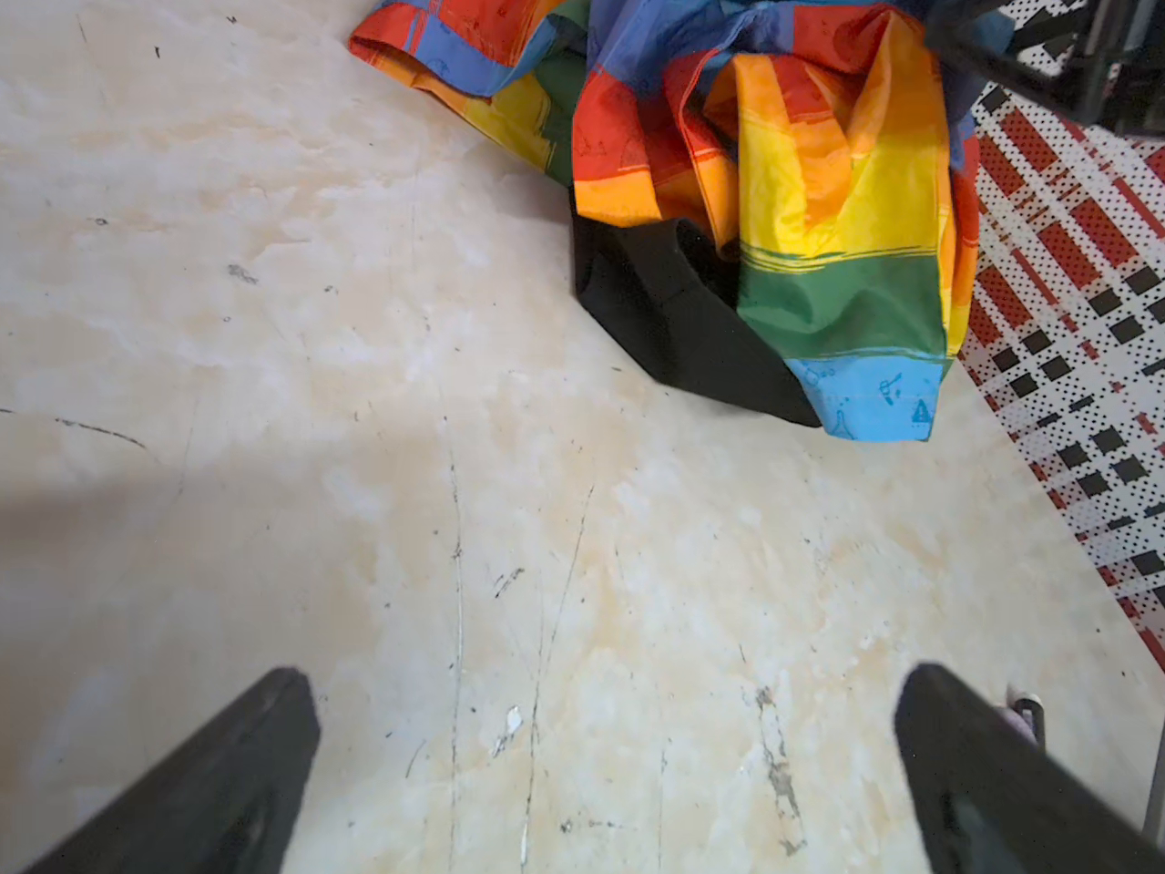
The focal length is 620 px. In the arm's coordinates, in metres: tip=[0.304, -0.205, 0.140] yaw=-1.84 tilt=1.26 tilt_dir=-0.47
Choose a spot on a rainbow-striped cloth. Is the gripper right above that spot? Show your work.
Rainbow-striped cloth: at (705, 68)
Where the gripper would land: (355, 826)
Offset right in the picture: about 0.062 m
Offset up in the picture: about 0.272 m
Picture right, in the arm's axes = (cos(yaw), sin(yaw)) = (cos(-1.84), sin(-1.84)) = (-0.266, -0.964)
Picture up, in the arm's axes = (-sin(yaw), cos(yaw)) = (0.964, -0.266)
Move = offset right * picture right + offset up * picture up = 0.062 * (-0.266, -0.964) + 0.272 * (0.964, -0.266) = (0.246, -0.132) m
New position = tip + move = (0.304, -0.205) + (0.246, -0.132) = (0.550, -0.337) m
Length of the move = sqrt(0.246^2 + (-0.132)^2) = 0.279 m
Lined up (within 0.02 m)? 0.279 >= 0.02, so no
